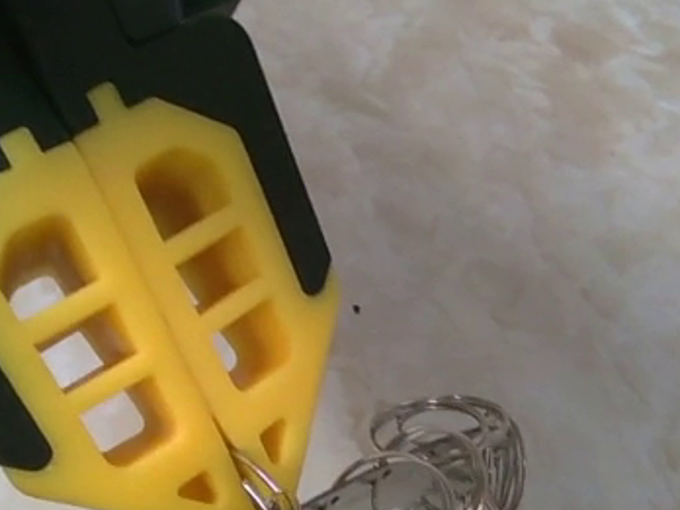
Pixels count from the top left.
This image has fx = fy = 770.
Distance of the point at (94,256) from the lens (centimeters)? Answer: 9.1 centimeters
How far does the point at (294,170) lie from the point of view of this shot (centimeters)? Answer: 10.5 centimeters
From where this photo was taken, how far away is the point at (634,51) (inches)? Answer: 17.9 inches
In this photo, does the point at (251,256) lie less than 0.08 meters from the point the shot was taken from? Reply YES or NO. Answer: NO
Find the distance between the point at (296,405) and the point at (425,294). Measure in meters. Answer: 0.234 meters
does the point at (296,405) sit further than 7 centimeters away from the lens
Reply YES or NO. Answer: YES
